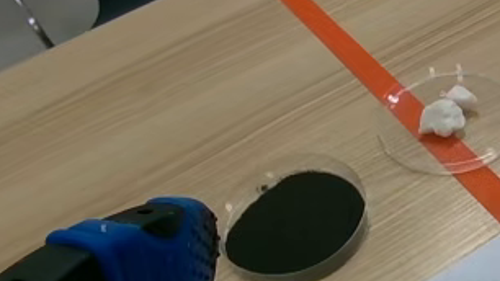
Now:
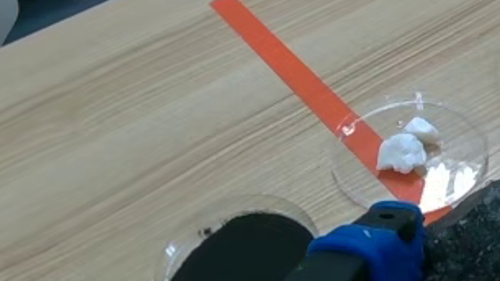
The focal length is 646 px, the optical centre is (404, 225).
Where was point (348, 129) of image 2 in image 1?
[394, 98]
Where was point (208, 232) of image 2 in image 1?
[265, 188]
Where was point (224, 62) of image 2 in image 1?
[283, 41]
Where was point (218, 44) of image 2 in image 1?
[277, 25]
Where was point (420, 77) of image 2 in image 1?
[463, 51]
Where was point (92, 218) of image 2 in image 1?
[163, 176]
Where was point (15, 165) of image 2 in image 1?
[98, 132]
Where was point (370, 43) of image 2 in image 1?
[417, 21]
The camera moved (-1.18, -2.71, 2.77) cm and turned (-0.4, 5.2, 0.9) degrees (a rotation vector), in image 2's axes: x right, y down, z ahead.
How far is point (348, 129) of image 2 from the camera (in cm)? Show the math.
Same point in image 1: (394, 98)
Lens distortion: small
With the camera's turn undone = (394, 98) rotated by (0.4, -5.2, -0.9) degrees = (333, 93)
Disparity in y = 93 - 129 = -36 px
Pixels from centre = 93 - 225 = -132 px
Depth = (focal length * move down - pixels from centre * move ahead) / disparity = (646 * (-2.71) - (-132) * 2.77) / (-36) = (-1750.66 - (-365.64)) / (-36) = -1385.02 / (-36) = 38.5 cm
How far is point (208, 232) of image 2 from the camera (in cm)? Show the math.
Same point in image 1: (265, 188)
Lens distortion: small
With the camera's turn undone = (265, 188) rotated by (0.4, -5.2, -0.9) degrees = (202, 185)
Disparity in y = 185 - 232 = -47 px
Pixels from centre = 185 - 225 = -40 px
Depth = (focal length * move down - pixels from centre * move ahead) / disparity = (646 * (-2.71) - (-40) * 2.77) / (-47) = (-1750.66 - (-110.8)) / (-47) = -1639.86 / (-47) = 34.9 cm
